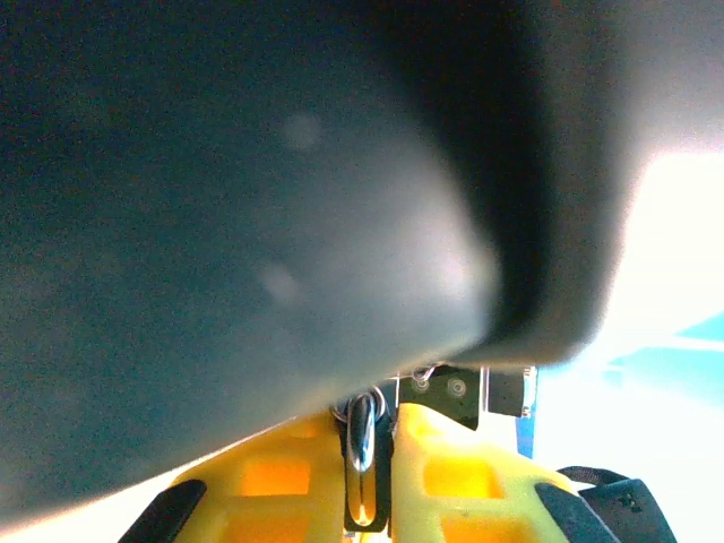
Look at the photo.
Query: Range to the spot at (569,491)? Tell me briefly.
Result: Around 6.1 cm.
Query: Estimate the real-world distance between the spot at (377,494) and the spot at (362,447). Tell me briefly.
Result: It's about 1.2 cm.
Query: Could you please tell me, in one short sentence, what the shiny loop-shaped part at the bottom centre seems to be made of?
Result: It seems to be made of metal.
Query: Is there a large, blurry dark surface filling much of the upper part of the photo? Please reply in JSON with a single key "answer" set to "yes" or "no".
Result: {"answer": "yes"}
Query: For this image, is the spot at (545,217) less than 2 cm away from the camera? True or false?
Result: False.
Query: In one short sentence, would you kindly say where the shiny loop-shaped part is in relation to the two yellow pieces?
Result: It is between the two yellow pieces.
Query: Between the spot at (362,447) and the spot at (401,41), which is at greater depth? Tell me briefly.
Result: Looks like the spot at (362,447).
